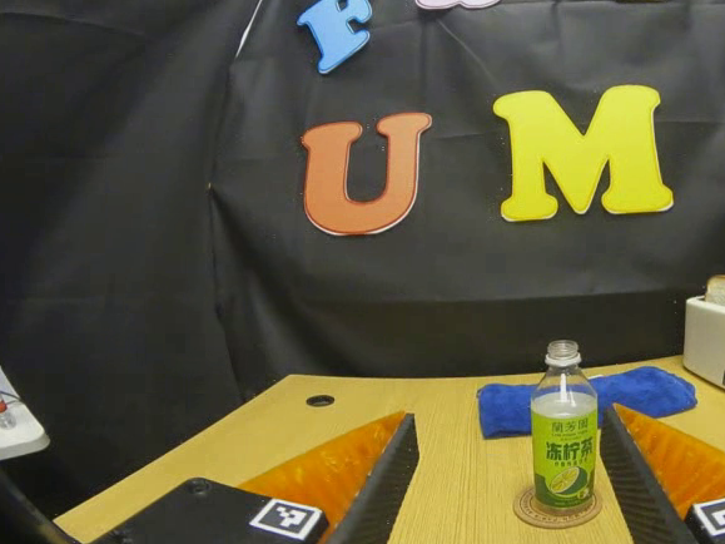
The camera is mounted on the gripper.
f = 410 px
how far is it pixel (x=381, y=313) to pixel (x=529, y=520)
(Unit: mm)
530
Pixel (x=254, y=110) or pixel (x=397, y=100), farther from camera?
pixel (x=254, y=110)
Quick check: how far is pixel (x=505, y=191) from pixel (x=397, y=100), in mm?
324
